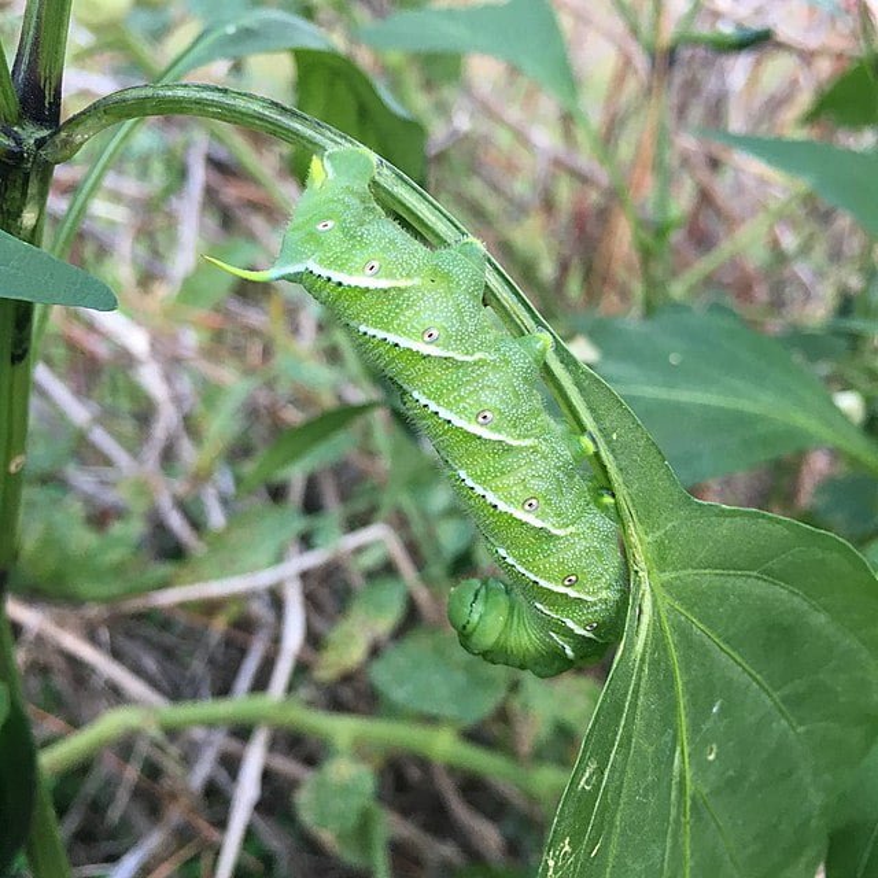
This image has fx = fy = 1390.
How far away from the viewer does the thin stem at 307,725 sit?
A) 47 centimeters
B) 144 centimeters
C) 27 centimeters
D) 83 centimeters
C
